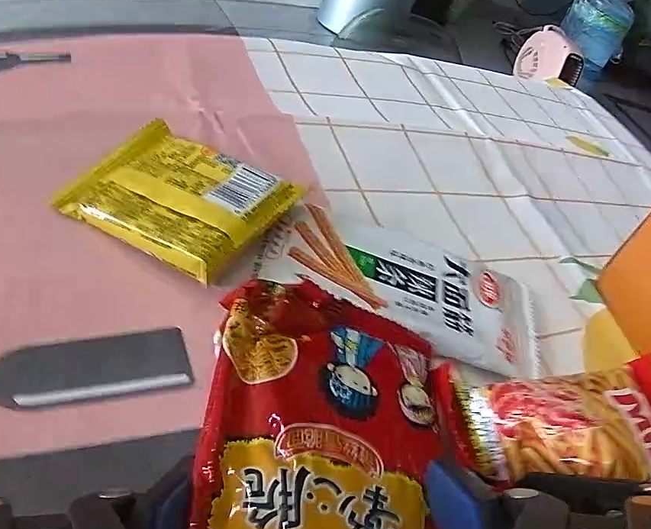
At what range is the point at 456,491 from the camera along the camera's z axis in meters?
0.113

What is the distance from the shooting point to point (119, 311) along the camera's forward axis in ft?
0.631

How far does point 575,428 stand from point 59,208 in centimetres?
21.0

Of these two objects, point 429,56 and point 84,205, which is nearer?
point 84,205

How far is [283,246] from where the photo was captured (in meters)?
0.228

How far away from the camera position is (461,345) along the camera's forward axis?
21.7 centimetres

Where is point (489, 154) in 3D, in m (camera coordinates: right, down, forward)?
(0.107, -0.074, 0.360)

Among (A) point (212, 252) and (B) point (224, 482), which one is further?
(A) point (212, 252)

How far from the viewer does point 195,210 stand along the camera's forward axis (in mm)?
219

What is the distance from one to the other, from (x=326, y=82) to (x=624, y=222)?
0.752 ft

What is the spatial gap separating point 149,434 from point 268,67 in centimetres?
25.9

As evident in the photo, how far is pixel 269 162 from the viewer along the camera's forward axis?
10.91 inches

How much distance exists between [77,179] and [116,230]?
36mm

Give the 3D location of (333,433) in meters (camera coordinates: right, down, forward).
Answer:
(0.002, 0.045, 0.146)

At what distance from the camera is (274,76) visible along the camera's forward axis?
344mm

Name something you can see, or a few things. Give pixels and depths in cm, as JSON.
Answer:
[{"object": "checked cloth", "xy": [459, 146], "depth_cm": 35.4}, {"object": "red noodle packet", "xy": [322, 436], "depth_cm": 14.4}, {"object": "yellow packet", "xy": [177, 199], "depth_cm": 22.1}]

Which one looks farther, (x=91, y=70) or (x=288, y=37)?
(x=288, y=37)

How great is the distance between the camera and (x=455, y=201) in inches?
12.17
